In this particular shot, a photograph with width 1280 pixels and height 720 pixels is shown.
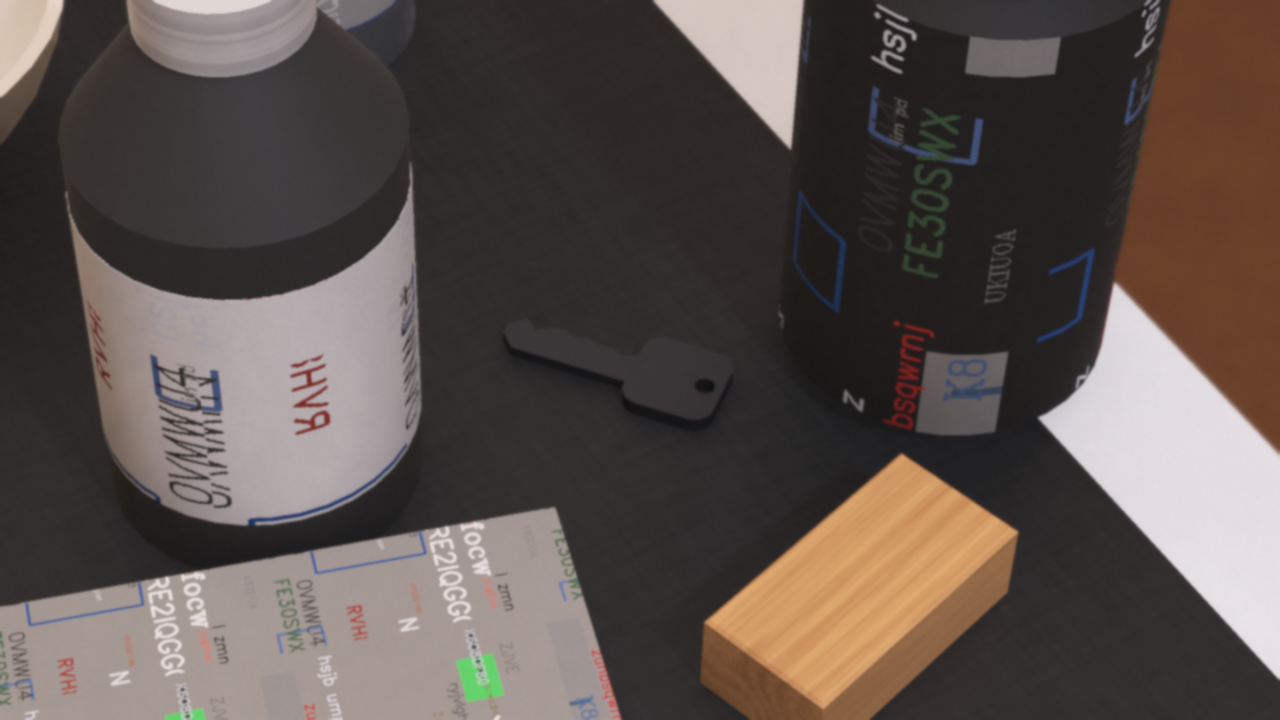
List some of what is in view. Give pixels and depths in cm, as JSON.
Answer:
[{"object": "bottle", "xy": [247, 278], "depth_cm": 48.4}]

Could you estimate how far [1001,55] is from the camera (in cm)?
49.1

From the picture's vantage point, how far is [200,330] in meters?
0.493

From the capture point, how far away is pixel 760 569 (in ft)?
1.786

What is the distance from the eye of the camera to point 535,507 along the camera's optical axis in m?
0.553

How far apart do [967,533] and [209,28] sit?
16.2 cm

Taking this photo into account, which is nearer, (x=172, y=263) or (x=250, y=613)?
(x=172, y=263)

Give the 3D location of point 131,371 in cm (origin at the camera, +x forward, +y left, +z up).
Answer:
(50.9, 8.7, -0.2)

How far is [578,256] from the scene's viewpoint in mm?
599

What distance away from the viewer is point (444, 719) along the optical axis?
1.657 feet

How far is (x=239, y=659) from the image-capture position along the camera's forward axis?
51.3 cm

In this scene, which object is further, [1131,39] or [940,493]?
[940,493]

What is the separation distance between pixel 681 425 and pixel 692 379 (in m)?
0.010

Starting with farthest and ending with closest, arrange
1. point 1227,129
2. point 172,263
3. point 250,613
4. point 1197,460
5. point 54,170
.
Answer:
point 1227,129, point 54,170, point 1197,460, point 250,613, point 172,263

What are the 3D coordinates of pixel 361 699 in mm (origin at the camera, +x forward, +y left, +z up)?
(508, 47, -58)

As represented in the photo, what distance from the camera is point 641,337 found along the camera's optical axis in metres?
0.584
